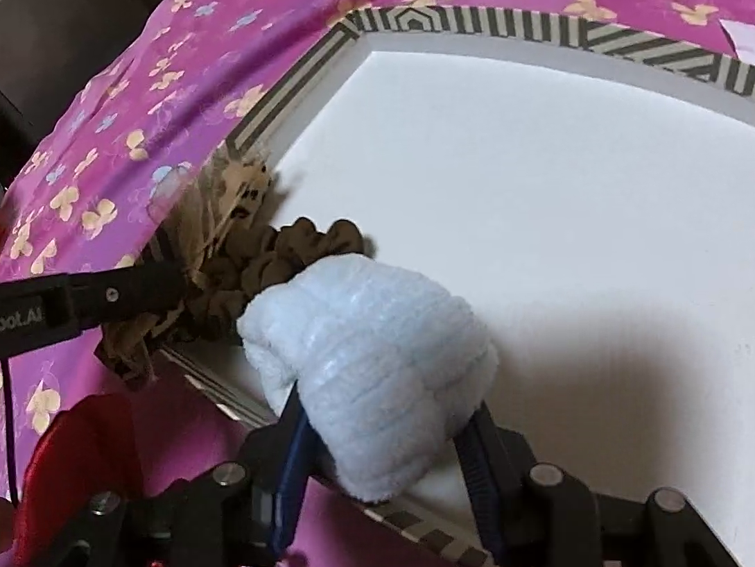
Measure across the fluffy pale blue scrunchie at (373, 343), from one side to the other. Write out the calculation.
Actual size: about 4.7 cm
Edges: (307, 415), (448, 291)
Apparent size = sqrt((448 - 307)^2 + (415 - 291)^2) = 188 px
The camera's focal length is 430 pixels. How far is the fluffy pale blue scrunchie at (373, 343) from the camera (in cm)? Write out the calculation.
Distance from the camera = focal length * actual size / apparent size = 430 * 4.7 / 188 = 10.8 cm
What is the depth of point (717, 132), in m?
0.15
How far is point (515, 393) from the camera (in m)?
0.13
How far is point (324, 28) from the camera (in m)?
0.31
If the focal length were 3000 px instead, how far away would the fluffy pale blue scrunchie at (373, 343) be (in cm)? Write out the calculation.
Distance from the camera = focal length * actual size / apparent size = 3000 * 4.7 / 188 = 75.0 cm
